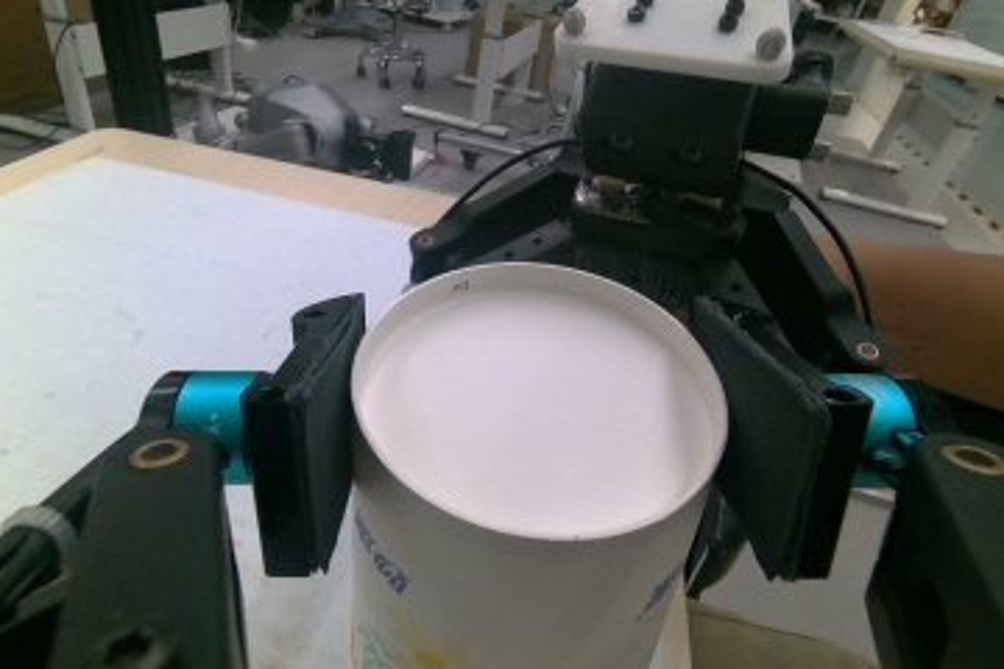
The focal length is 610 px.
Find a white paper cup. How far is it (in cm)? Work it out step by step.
Position in the image: (539, 400)
Edge pixels: (358, 466), (715, 466)
Span in the image = 715 − 358 = 357 px
Real span ≈ 4.7 cm
Distance = focal length × real span / span in the image = 610 × 4.7 / 357 = 8.0 cm
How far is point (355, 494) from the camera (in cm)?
8.9
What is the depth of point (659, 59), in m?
0.134
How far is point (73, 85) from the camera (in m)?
1.844
